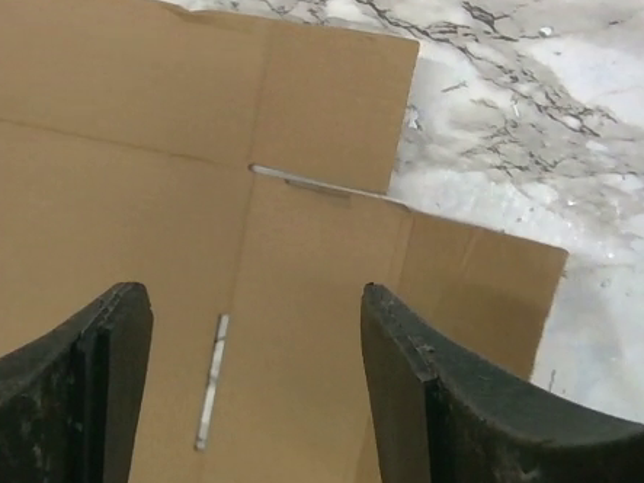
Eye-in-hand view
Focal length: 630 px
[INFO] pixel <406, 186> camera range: 0.252 m
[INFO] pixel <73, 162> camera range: 0.260 m
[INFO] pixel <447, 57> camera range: 0.246 m
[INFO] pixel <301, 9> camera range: 0.249 m
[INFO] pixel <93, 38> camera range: 0.254 m
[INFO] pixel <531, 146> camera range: 0.247 m
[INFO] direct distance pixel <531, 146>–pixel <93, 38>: 0.182 m
